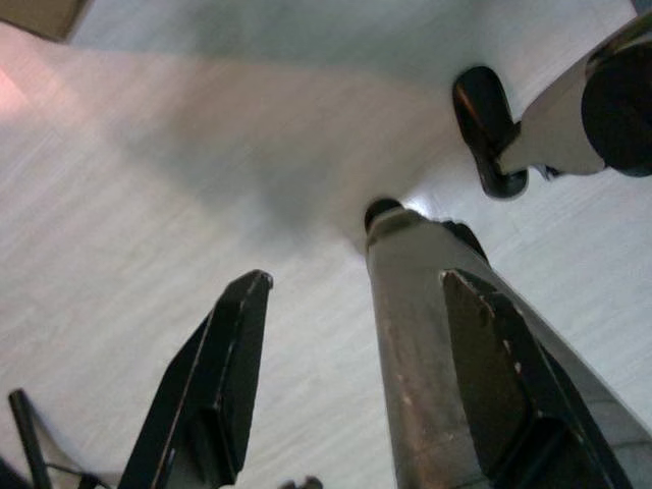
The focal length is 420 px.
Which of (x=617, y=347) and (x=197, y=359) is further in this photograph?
(x=617, y=347)

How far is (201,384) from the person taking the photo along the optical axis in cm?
7.1

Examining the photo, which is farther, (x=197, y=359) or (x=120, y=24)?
(x=120, y=24)

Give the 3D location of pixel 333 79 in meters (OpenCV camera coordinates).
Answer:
(0.007, -0.235, 0.598)

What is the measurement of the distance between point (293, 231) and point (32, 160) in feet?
1.37

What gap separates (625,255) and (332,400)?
1.732 feet

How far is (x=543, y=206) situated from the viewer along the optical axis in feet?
2.09

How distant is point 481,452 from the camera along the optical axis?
87 millimetres

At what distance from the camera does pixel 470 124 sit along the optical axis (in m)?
0.57

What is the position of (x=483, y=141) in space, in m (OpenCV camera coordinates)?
(0.208, -0.137, 0.559)

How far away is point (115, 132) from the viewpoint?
0.63 meters

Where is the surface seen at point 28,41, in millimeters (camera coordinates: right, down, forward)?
(-440, -296, 610)

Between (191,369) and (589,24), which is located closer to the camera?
(191,369)

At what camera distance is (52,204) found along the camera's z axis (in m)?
0.65

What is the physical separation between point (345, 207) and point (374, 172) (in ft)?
0.22

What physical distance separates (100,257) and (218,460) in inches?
27.14

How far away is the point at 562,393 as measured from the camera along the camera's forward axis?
7.1 centimetres

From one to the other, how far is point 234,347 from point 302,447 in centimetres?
72.9

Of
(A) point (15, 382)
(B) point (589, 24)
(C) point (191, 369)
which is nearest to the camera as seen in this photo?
(C) point (191, 369)

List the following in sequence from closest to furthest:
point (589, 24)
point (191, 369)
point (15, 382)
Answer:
point (191, 369)
point (589, 24)
point (15, 382)

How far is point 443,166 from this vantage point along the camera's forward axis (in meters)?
0.62

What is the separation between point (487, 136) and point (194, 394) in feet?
1.84

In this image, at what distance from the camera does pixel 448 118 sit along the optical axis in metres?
0.61
